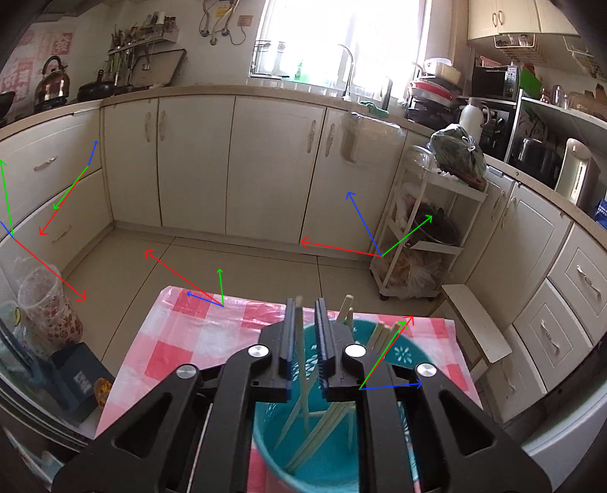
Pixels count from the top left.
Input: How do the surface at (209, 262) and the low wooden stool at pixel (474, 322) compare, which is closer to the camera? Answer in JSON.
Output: {"answer": "low wooden stool at pixel (474, 322)"}
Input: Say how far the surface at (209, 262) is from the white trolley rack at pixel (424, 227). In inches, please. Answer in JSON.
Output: {"answer_in": 39.4}
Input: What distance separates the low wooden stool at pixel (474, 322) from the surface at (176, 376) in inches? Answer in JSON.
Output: {"answer_in": 34.6}
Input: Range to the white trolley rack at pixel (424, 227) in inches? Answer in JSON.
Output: {"answer_in": 36.4}
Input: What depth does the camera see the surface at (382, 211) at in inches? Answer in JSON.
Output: {"answer_in": 42.1}
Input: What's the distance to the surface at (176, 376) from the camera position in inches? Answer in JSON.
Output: {"answer_in": 2.4}
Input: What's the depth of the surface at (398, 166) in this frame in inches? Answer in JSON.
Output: {"answer_in": 37.2}
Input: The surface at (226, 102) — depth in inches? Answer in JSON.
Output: {"answer_in": 30.9}
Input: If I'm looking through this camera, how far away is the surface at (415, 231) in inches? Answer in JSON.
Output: {"answer_in": 35.4}
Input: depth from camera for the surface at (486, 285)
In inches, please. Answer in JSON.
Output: {"answer_in": 29.4}
